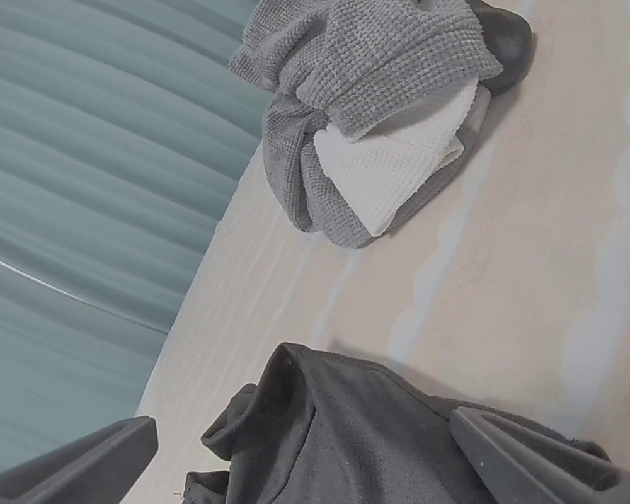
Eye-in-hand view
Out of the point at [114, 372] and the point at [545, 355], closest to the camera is the point at [545, 355].
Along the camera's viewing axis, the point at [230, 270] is 21.5 in out.
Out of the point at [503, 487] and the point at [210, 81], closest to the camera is the point at [503, 487].
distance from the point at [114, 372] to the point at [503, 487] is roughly 71.5 in
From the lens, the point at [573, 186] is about 3.9 in away.
